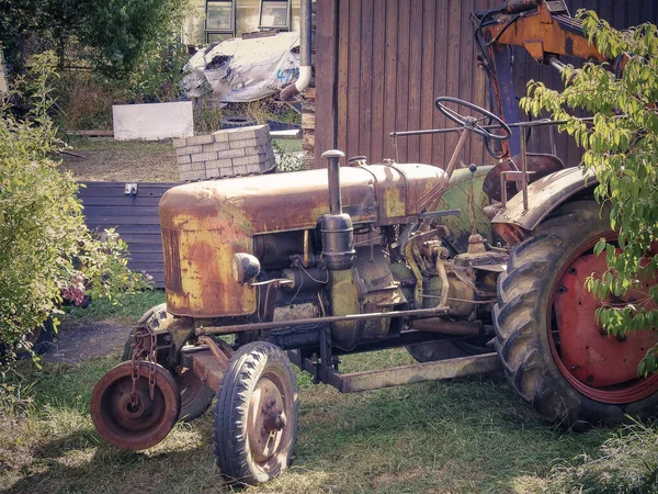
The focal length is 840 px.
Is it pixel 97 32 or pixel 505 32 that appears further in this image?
pixel 97 32

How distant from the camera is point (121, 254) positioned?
8055 millimetres

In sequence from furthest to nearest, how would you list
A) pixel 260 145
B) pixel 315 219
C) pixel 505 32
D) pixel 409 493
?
pixel 260 145 → pixel 505 32 → pixel 315 219 → pixel 409 493

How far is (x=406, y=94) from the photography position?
797 centimetres

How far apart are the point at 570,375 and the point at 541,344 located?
0.91 ft

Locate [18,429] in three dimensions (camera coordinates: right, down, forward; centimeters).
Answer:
(-164, 96, 442)

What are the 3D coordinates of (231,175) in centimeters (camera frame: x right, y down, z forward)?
(-107, -79, 926)

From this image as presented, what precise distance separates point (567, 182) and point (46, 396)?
10.8ft

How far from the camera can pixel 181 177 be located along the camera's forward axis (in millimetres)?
9453

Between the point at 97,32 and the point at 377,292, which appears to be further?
the point at 97,32

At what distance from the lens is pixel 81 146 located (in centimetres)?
1364

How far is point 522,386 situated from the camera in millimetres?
4289

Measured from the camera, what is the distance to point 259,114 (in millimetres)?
15398

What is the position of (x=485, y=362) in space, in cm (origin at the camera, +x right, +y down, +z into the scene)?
(85, 63, 459)

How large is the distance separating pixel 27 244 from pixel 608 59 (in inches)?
147

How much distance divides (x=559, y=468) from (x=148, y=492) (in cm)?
189

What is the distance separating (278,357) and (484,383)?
1745 millimetres

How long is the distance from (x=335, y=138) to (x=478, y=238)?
3628 millimetres

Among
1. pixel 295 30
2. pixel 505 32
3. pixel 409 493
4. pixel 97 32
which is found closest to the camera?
pixel 409 493

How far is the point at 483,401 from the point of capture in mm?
4922

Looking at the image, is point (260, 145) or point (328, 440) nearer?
point (328, 440)

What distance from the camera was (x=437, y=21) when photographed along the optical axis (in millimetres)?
7762

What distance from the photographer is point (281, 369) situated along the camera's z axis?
404 centimetres
